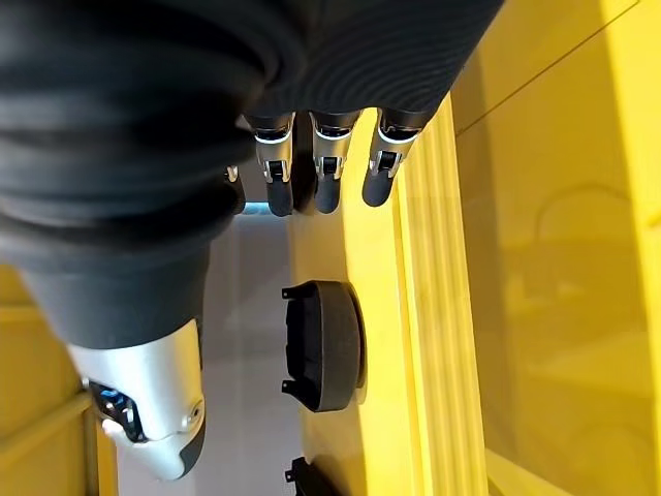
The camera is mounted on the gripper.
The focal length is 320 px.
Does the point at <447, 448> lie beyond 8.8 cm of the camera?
Yes.
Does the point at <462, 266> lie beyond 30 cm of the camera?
No.
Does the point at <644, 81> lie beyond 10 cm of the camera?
Yes.
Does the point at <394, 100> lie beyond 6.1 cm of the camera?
Yes.
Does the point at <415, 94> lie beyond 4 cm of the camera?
Yes.
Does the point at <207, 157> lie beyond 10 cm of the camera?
No.
